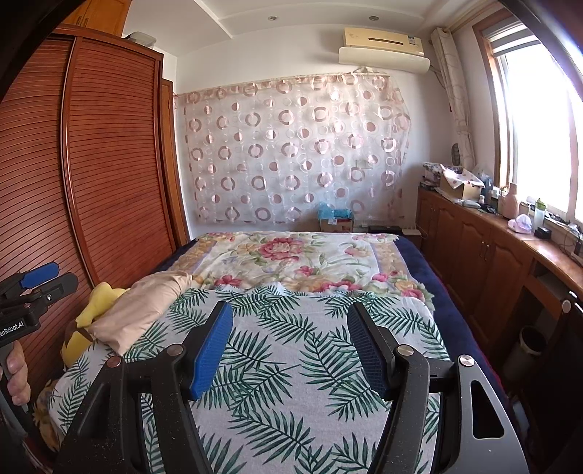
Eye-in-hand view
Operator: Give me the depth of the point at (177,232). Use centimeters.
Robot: 142.5 centimeters.
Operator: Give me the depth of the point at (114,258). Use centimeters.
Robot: 86.2 centimeters.
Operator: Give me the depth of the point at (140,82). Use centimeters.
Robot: 82.3 centimeters.
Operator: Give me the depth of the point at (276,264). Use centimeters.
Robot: 124.8 centimeters.
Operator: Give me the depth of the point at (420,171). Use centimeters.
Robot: 186.3 centimeters.
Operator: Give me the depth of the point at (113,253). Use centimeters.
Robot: 85.6 centimeters.
